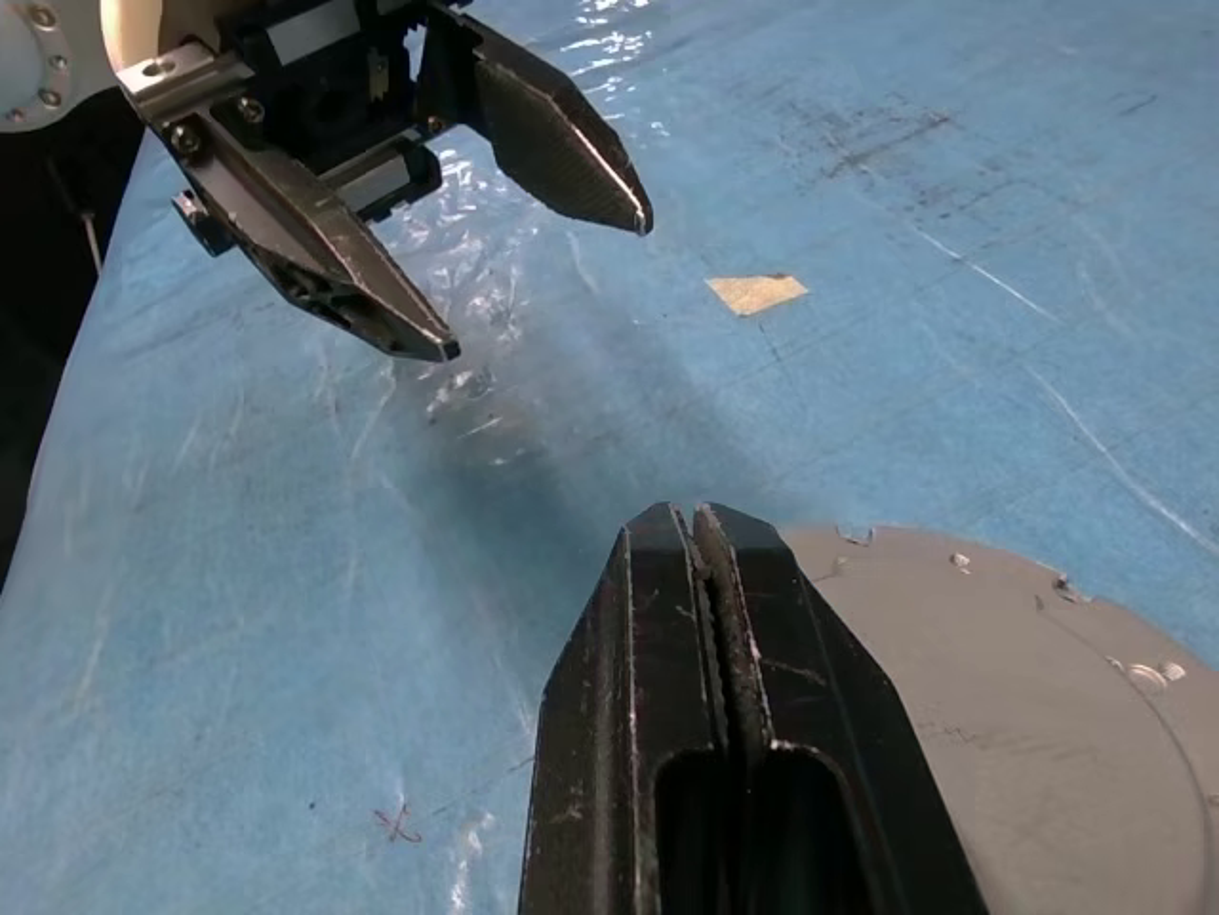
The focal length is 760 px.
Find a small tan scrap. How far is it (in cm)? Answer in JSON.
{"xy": [757, 294], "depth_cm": 25.3}
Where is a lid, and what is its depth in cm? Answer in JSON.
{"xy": [1029, 704], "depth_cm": 10.9}
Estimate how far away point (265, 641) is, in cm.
19.9
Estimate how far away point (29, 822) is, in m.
0.180
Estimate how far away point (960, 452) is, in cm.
18.7
